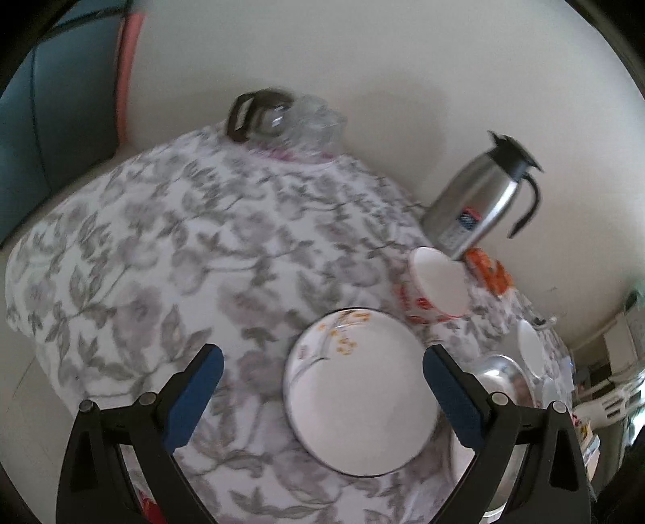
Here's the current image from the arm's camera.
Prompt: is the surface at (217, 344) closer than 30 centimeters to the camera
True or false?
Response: true

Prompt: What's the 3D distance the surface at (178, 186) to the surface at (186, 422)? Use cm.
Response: 36.0 centimeters

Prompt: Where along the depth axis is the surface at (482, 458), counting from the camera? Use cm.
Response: 4.0 centimeters

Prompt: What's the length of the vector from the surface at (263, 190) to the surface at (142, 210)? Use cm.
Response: 19.3 centimeters

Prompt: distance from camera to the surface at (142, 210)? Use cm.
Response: 26.9 centimeters

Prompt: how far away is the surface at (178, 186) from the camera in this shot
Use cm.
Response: 31.6 centimeters

